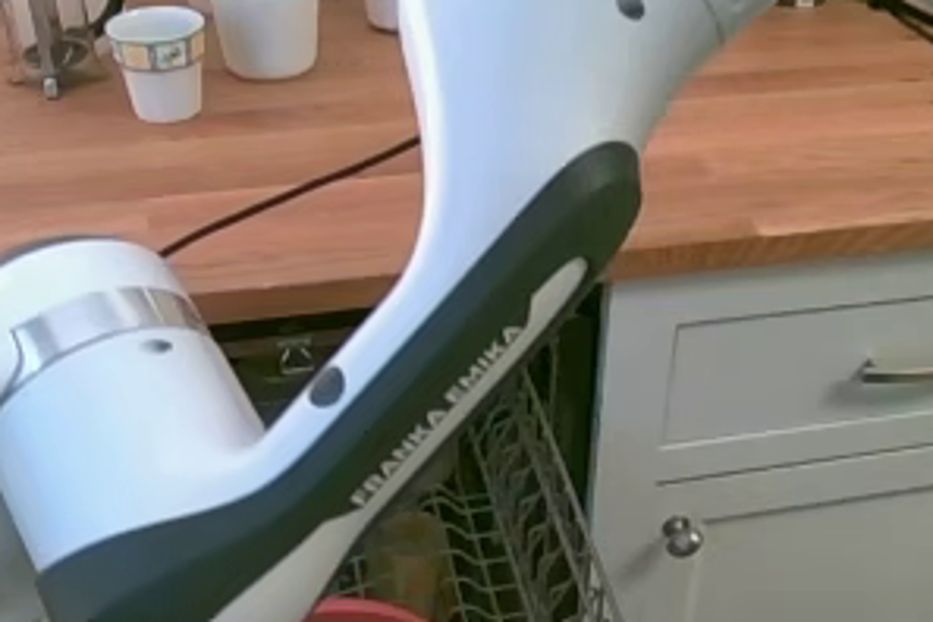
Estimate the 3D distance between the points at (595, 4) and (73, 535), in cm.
24.6
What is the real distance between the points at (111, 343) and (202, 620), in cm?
10.8
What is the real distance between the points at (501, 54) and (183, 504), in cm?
18.0
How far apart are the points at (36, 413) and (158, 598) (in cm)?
8.7
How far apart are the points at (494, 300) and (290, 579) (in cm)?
12.0
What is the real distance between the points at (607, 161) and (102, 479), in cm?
20.1
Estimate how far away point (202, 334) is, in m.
0.466
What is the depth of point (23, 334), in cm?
43.7
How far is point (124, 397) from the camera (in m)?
0.427
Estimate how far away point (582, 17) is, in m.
0.369
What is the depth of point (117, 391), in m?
0.428
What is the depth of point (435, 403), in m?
0.396
